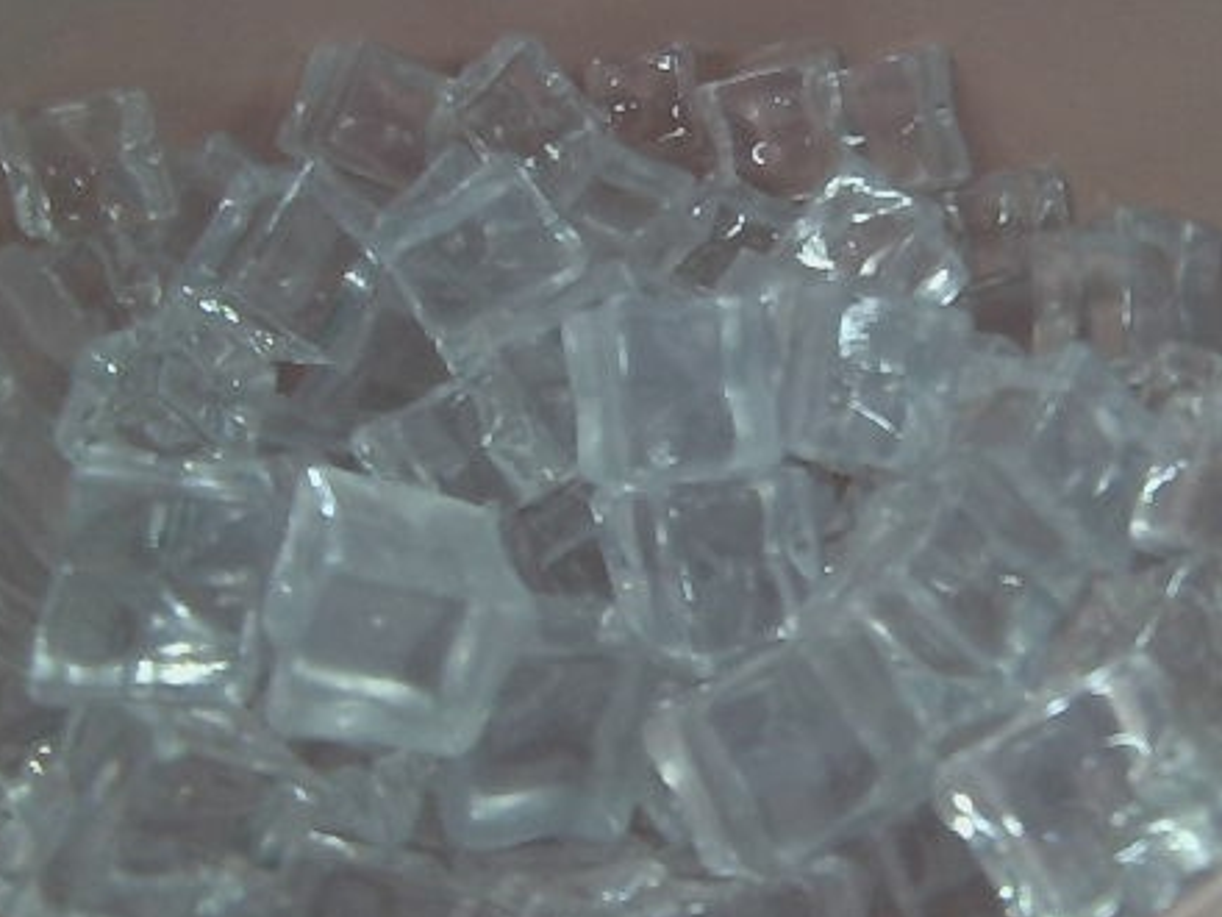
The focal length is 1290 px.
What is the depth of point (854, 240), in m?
0.194
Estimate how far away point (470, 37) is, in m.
0.215
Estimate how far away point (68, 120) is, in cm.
17.5
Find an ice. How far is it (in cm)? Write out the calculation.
Location: (398, 607)
Endpoints: (267, 593), (520, 648)
Apparent span = sqrt((520 - 267)**2 + (648 - 593)**2) = 259 px
Physical span ~ 2.6 cm
Depth = focal length * physical span / apparent span = 1290 * 2.6 / 259 = 12.9 cm
